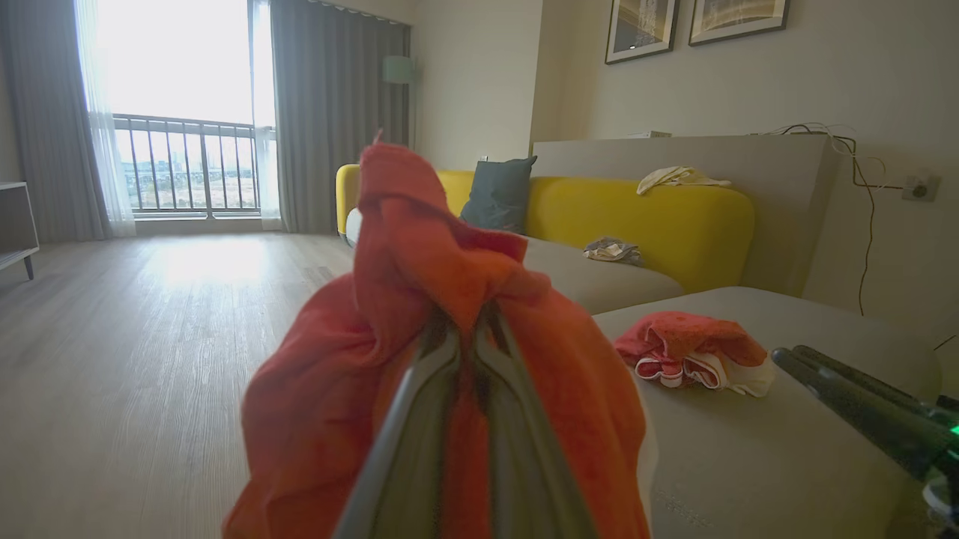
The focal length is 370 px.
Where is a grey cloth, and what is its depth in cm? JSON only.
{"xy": [338, 102], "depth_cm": 334.7}
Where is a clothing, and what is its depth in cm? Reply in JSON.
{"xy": [674, 174], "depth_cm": 142.3}
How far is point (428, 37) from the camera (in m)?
3.44
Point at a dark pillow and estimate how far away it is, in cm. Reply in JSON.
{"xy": [494, 210], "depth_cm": 193.1}
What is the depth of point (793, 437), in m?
0.44
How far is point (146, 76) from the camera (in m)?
2.58
